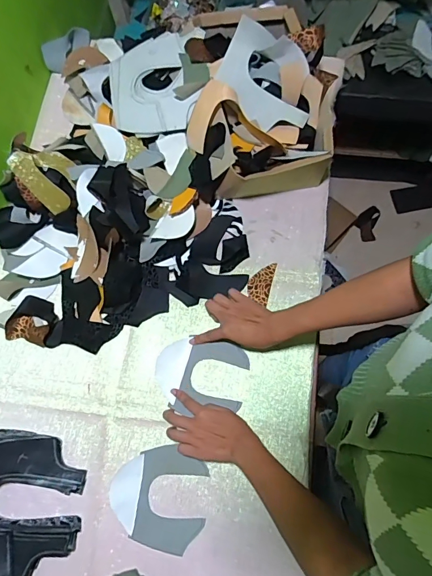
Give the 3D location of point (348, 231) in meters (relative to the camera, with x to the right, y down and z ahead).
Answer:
(0.521, -0.223, 1.524)

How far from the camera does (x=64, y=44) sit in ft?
2.690

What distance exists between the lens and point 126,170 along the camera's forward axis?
68.4 centimetres

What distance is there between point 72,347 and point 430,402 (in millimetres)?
571

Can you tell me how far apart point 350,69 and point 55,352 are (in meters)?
0.948

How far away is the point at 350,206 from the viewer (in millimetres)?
1552

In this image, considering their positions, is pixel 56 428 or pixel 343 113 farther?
pixel 343 113

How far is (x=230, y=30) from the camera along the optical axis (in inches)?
29.76

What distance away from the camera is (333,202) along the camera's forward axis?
1.537 m

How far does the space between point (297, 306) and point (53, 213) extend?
1.534 feet

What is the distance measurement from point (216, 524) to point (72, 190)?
595mm

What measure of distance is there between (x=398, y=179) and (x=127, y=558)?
1.599m

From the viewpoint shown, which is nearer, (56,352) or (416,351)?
(416,351)

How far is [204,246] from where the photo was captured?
2.353ft

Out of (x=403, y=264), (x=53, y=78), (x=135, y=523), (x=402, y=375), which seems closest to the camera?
(x=402, y=375)

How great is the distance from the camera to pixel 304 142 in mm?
727

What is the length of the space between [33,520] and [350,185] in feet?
4.950

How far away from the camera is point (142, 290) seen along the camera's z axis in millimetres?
703

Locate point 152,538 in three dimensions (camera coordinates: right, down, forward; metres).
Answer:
(-0.096, 0.381, 0.591)

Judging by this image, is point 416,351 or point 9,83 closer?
point 416,351

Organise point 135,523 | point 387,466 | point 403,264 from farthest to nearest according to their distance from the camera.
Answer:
point 135,523 → point 403,264 → point 387,466

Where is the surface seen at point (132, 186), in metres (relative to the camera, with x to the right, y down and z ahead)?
(-0.153, -0.185, 0.710)

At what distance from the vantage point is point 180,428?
1.944 ft
